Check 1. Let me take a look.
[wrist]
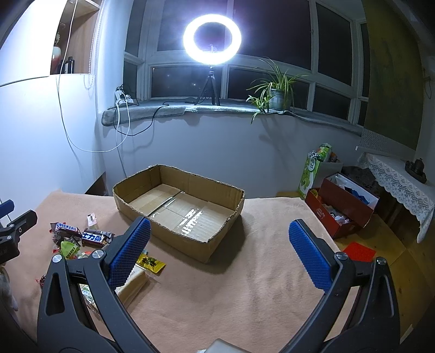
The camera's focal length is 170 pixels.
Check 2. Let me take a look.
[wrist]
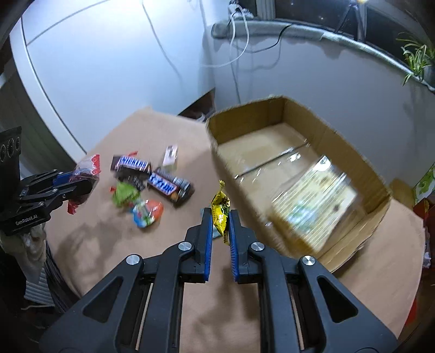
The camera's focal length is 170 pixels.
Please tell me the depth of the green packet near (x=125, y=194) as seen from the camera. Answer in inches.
9.0
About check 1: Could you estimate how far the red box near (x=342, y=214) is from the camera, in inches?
23.9
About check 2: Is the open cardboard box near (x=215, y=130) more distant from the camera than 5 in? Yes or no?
Yes
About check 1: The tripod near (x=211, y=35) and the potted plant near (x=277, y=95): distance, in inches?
16.6
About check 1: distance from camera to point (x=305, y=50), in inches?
46.9
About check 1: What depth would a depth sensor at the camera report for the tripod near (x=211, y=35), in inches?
23.3
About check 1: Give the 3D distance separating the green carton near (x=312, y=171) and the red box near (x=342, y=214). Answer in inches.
11.4
